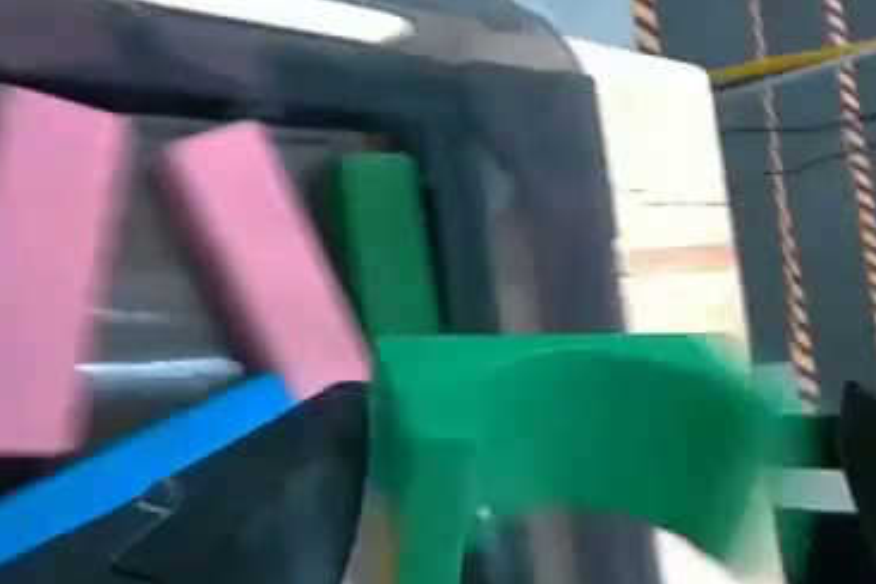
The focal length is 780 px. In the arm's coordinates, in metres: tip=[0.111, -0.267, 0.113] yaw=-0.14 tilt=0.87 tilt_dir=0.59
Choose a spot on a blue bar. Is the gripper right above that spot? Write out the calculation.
Blue bar: pixel (99, 479)
Spot straight below the gripper: (625, 420)
Offset right in the image ~ -0.043 m
Offset up in the image ~ -0.013 m
Image right, in the arm's axes = (cos(yaw), sin(yaw)) = (cos(-0.14), sin(-0.14)) = (0.990, -0.140)
Image up, in the arm's axes = (-sin(yaw), cos(yaw)) = (0.140, 0.990)
Move = offset right * image right + offset up * image up = -0.043 * (0.990, -0.140) + (-0.013) * (0.140, 0.990) = (-0.044, -0.007) m
Goal = tip + move = (0.111, -0.267) + (-0.044, -0.007) = (0.067, -0.274) m
Length of the move = sqrt((-0.044)**2 + (-0.007)**2) = 0.045 m
Lined up (within 0.02 m)? 0.045 >= 0.02, so no
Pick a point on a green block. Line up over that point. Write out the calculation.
Green block: pixel (554, 451)
Spot straight below the gripper: (625, 420)
Offset right in the image ~ -0.009 m
Offset up in the image ~ -0.004 m
Image right, in the arm's axes = (cos(yaw), sin(yaw)) = (cos(-0.14), sin(-0.14)) = (0.990, -0.140)
Image up, in the arm's axes = (-sin(yaw), cos(yaw)) = (0.140, 0.990)
Move = offset right * image right + offset up * image up = -0.009 * (0.990, -0.140) + (-0.004) * (0.140, 0.990) = (-0.009, -0.003) m
Goal = tip + move = (0.111, -0.267) + (-0.009, -0.003) = (0.102, -0.270) m
Length of the move = sqrt((-0.009)**2 + (-0.003)**2) = 0.009 m
Lined up before moving (within 0.02 m)? 0.009 < 0.02, so yes
